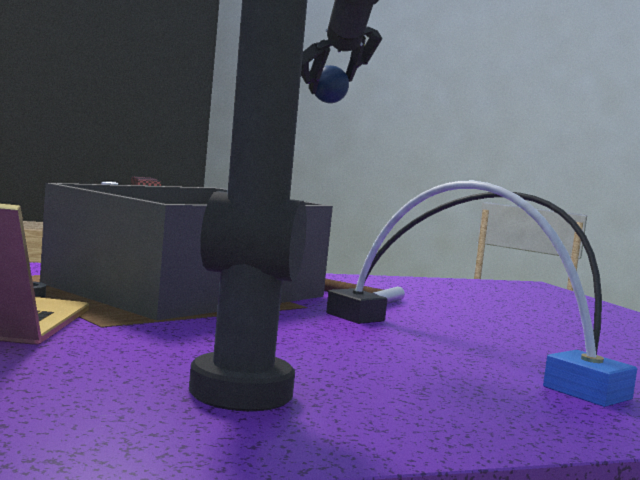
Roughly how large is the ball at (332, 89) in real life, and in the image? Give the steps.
Real size ≈ 5.3 cm
Edge pixels: (328, 102), (339, 68)
Size in the image = √((339 − 328)² + (102 − 68)²) = 36 px
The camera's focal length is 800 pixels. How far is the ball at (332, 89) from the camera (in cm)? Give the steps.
Distance from the camera = focal length × real size ÷ size in the image = 800 × 5.3 ÷ 36 = 117.8 cm
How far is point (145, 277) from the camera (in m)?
1.183
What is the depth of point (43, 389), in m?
0.829
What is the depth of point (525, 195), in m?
1.176
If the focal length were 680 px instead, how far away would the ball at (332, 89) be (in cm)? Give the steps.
Distance from the camera = focal length × real size ÷ size in the image = 680 × 5.3 ÷ 36 = 100.1 cm
